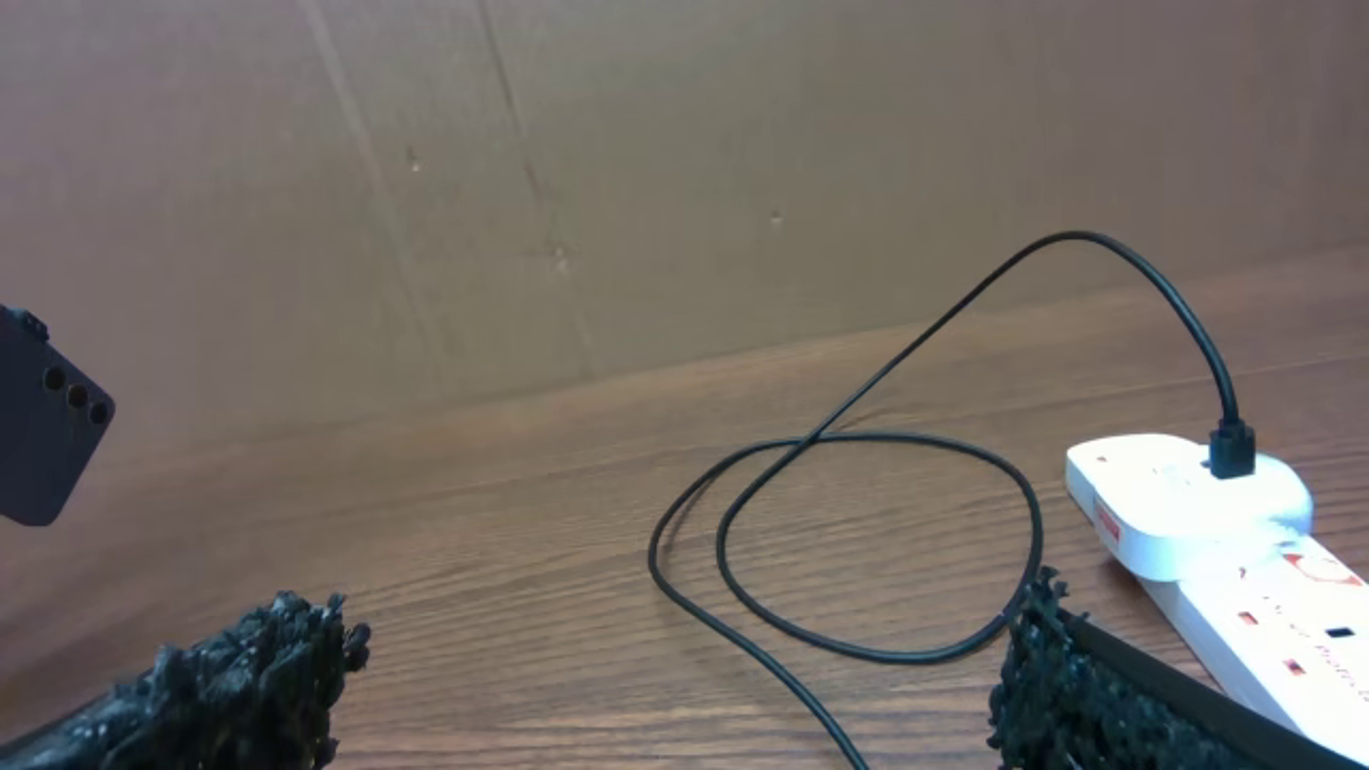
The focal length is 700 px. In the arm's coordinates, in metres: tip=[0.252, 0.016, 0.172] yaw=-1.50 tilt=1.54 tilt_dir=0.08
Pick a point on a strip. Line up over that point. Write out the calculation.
Strip: at (1278, 634)
Spot straight below the gripper: below the picture
Error right in the picture ≈ 0.182 m
Error up in the picture ≈ 0.113 m
Picture right, in the arm's axes = (cos(yaw), sin(yaw)) = (cos(-1.50), sin(-1.50)) = (0.071, -0.997)
Picture up, in the arm's axes = (-sin(yaw), cos(yaw)) = (0.997, 0.071)
Move = error right × picture right + error up × picture up = 0.182 × (0.071, -0.997) + 0.113 × (0.997, 0.071) = (0.126, -0.173) m
New position = tip + move = (0.252, 0.016) + (0.126, -0.173) = (0.378, -0.157) m
Length of the move = √(0.126² + (-0.173)²) = 0.214 m
Already lined up (within 0.02 m)? 0.214 ≥ 0.02, so no
